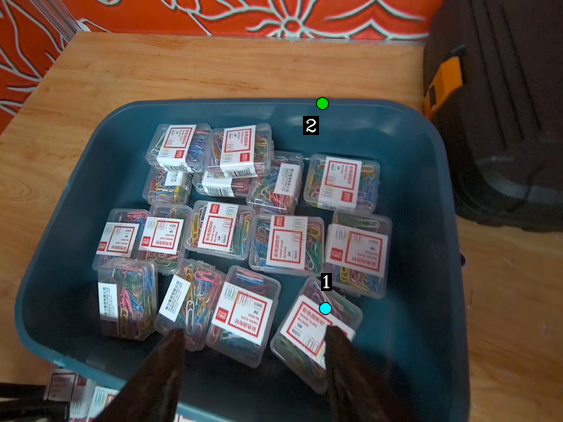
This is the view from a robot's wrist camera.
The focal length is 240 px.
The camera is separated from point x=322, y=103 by twenty-three centimetres.
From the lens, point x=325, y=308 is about twenty-one centimetres away.
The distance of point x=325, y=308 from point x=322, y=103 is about seventeen centimetres.
